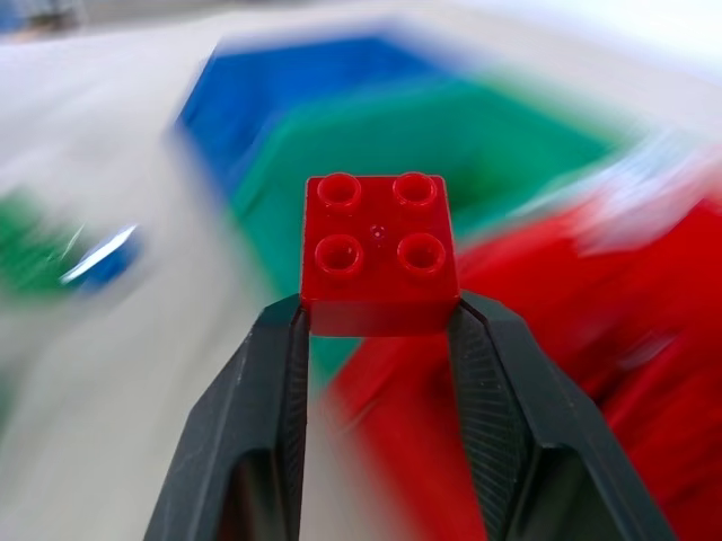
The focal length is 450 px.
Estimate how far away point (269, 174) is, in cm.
21.3
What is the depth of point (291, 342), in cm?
7.4
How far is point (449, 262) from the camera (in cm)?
9.1
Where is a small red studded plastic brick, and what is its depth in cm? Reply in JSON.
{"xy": [380, 254], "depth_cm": 9.3}
